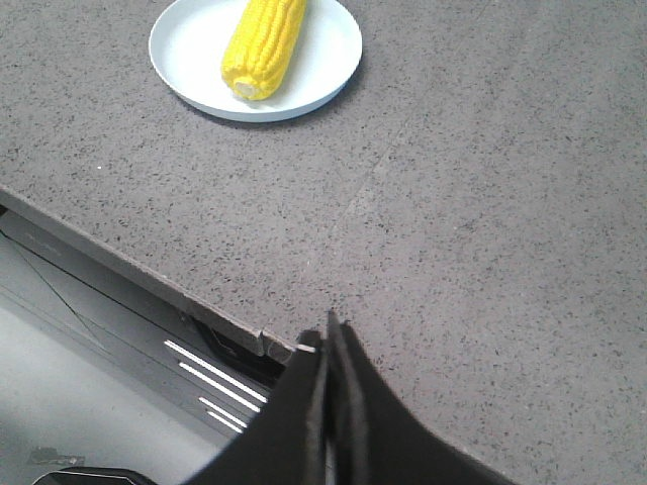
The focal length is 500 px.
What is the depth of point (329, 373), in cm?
9.3
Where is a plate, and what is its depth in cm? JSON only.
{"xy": [192, 32], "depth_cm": 46.4}
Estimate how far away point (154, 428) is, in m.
1.10
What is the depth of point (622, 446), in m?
0.28
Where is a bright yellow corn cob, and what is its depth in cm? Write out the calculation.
Position in the image: (261, 44)
Opposite edges: (233, 35), (291, 54)
Apparent size = sqrt((291 - 233)**2 + (54 - 35)**2) = 61 px
True size ~ 4.8 cm
Distance from the camera = focal length * true size / apparent size = 500 * 4.8 / 61 = 39.3 cm
